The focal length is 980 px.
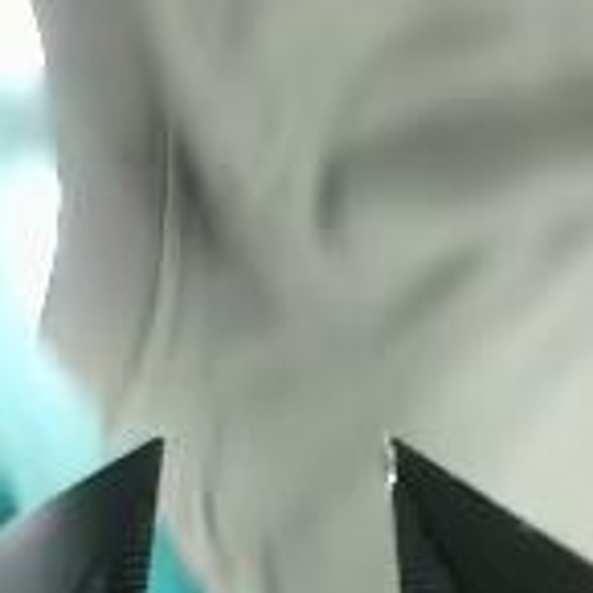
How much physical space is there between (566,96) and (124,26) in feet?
0.361

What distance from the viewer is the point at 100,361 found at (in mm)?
268

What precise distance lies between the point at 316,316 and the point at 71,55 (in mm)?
94

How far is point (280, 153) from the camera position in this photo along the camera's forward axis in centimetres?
24.7

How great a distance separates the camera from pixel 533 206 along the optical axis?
26.2cm

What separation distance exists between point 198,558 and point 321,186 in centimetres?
12.5

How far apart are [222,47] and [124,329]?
0.264 feet

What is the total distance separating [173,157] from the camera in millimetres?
245

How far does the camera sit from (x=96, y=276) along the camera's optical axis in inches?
10.13

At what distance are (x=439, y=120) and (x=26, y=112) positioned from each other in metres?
0.102

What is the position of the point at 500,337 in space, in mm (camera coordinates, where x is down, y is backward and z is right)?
(12, -281, 58)

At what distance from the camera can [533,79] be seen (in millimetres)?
245

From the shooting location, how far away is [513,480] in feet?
1.000

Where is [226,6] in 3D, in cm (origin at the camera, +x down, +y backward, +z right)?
(-6.7, -22.8, -1.6)

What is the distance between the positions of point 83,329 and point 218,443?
5.3 cm

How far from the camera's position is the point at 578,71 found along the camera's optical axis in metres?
0.246

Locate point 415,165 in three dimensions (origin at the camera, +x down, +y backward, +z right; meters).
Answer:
(-0.034, -0.253, 0.030)

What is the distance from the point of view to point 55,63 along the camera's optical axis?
231 millimetres
